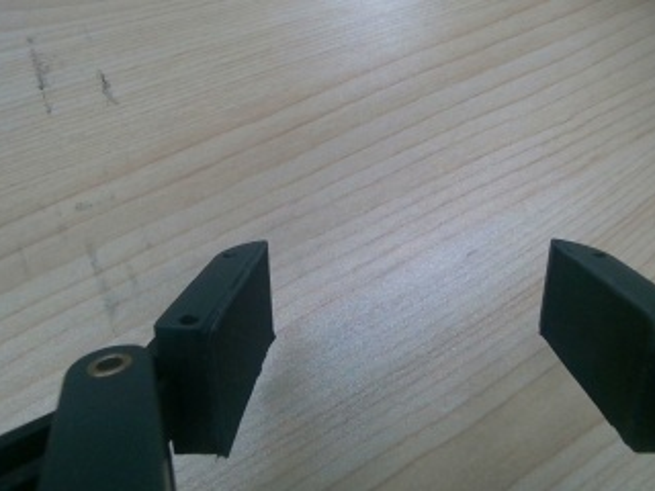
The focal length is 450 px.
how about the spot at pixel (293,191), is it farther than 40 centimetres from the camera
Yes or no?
no
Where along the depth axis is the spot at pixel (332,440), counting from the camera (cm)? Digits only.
12.0
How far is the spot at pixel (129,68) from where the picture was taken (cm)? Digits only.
17.7
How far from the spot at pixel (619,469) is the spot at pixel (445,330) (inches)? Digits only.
2.3
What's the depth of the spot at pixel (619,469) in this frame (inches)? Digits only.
4.5
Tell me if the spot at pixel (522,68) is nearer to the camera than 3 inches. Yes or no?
no
